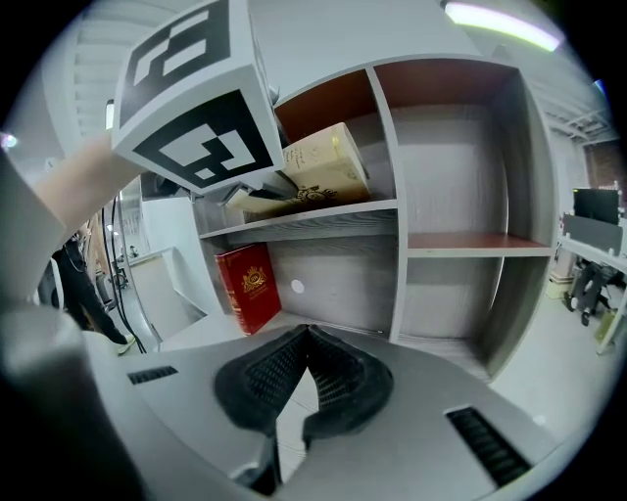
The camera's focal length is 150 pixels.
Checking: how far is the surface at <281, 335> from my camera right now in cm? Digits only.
9.1
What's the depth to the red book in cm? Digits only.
42.4
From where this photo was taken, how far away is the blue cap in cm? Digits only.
Not in the image
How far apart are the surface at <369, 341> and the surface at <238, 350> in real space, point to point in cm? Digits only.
7.5
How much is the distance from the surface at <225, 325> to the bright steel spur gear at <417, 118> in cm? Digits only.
No bright steel spur gear visible
